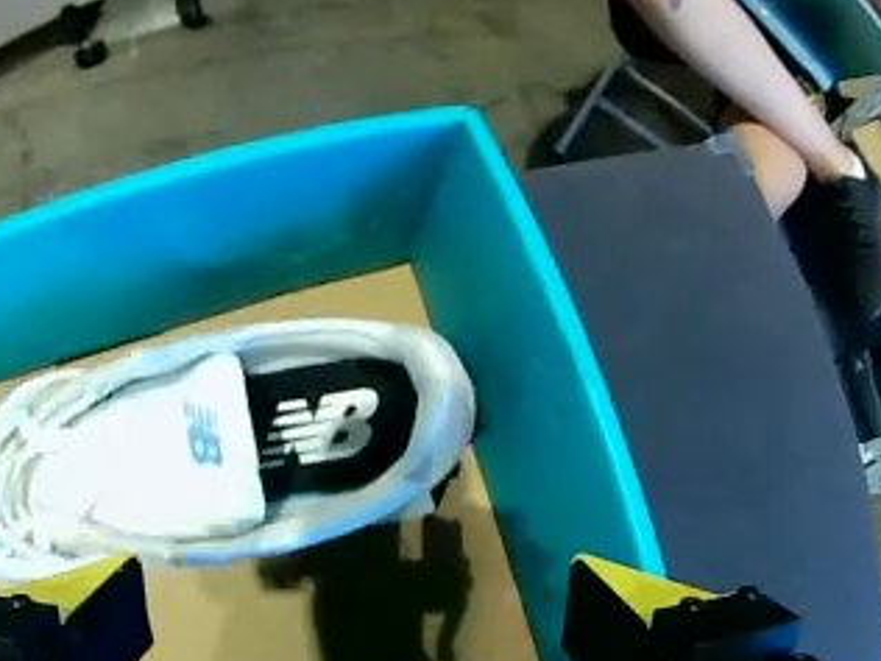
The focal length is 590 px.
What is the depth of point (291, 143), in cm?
20.1
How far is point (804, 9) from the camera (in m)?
0.613
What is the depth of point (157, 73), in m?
1.281
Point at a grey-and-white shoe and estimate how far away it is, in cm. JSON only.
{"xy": [179, 461], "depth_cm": 20.4}
